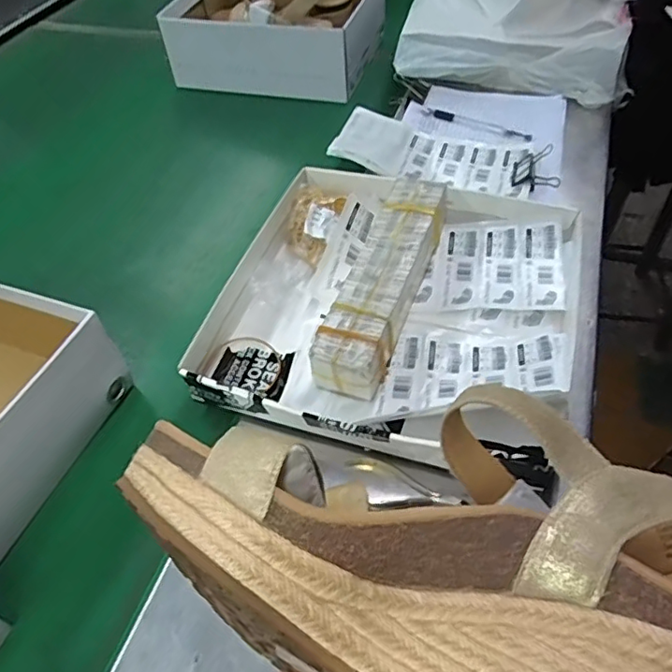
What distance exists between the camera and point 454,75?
85.1cm

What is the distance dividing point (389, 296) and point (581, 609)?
0.357m

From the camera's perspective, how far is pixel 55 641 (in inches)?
16.92

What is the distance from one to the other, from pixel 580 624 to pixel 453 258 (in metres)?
0.466

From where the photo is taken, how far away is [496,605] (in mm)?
207

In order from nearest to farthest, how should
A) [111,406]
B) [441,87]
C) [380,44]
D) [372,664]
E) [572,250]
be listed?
[372,664]
[111,406]
[572,250]
[441,87]
[380,44]

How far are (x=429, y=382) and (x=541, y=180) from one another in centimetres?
33.6

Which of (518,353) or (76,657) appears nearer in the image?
(76,657)

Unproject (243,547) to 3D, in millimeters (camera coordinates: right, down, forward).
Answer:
(-33, 76, 207)

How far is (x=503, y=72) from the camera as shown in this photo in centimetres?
85.0

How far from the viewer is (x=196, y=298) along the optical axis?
0.645 meters

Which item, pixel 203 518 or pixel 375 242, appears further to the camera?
pixel 375 242

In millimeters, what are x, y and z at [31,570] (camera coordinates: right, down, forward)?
(-240, 185, 453)

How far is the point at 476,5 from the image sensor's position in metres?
0.886

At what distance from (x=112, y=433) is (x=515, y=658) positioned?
0.431 meters

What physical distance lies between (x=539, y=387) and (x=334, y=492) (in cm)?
18.8

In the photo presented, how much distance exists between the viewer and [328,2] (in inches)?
37.50

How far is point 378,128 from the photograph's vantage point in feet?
2.506

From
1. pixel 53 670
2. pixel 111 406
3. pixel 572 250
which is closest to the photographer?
pixel 53 670

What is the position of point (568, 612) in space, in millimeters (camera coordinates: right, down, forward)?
(81, 96, 200)

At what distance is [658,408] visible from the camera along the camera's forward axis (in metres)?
1.315

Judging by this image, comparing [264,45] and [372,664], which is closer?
[372,664]

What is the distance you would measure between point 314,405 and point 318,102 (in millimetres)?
578
